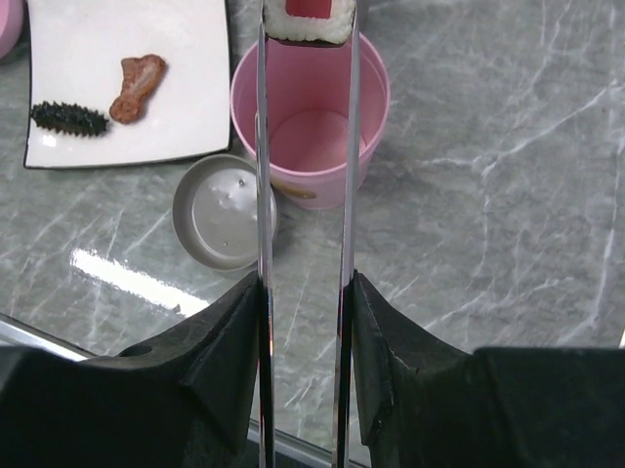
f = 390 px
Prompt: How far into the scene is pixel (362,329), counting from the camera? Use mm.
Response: Somewhere near 98 mm.

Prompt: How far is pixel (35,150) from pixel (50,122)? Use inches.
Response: 1.3 in or so.

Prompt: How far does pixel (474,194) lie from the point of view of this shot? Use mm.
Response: Depth: 396 mm.

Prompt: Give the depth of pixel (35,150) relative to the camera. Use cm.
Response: I'd say 38.7 cm.

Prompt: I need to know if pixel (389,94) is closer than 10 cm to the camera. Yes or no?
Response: No.

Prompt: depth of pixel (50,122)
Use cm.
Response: The depth is 38.8 cm.

